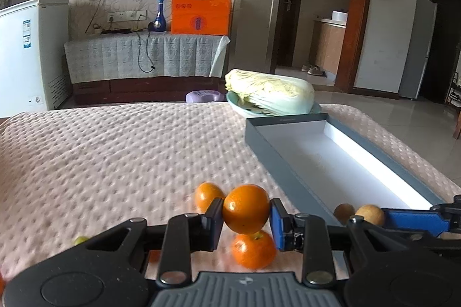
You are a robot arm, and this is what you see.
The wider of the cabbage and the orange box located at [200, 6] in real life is the orange box.
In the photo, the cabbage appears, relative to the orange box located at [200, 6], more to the right.
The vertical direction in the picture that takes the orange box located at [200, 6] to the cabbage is down.
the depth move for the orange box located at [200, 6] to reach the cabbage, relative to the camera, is closer
